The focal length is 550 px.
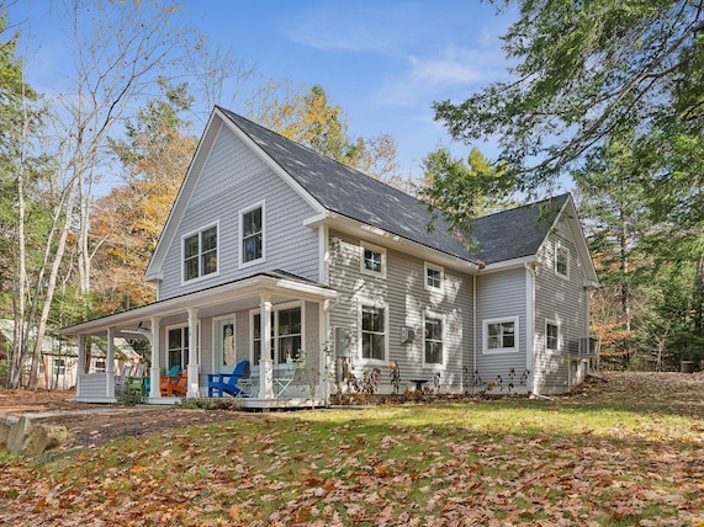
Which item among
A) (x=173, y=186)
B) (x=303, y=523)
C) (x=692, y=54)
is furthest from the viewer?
(x=173, y=186)

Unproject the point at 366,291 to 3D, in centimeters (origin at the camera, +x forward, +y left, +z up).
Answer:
(1313, -35, -66)

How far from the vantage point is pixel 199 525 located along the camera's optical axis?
4.92 meters

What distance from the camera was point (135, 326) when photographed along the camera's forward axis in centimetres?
1663

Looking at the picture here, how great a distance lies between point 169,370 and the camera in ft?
53.1

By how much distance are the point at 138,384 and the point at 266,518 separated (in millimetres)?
11234

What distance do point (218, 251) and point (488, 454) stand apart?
10.9 m

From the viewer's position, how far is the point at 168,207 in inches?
930

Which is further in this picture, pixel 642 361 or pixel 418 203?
pixel 642 361

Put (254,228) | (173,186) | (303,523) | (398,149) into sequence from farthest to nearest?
(398,149)
(173,186)
(254,228)
(303,523)

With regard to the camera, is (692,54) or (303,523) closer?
(303,523)

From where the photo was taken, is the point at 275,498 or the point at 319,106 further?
the point at 319,106

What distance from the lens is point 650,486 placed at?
4489 mm

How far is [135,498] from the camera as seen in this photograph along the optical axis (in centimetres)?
580

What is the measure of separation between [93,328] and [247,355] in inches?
213

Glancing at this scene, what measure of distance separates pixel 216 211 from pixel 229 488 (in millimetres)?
10811

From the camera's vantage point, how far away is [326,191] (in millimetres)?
13201

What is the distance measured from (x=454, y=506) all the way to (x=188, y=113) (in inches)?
1045

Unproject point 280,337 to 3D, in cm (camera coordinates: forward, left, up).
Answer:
(1286, 168, -175)

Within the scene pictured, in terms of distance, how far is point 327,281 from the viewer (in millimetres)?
12039

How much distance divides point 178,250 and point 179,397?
5.27 meters

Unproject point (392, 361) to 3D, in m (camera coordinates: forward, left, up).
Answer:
(13.52, -0.99, -2.40)

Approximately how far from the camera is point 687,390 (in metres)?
15.5
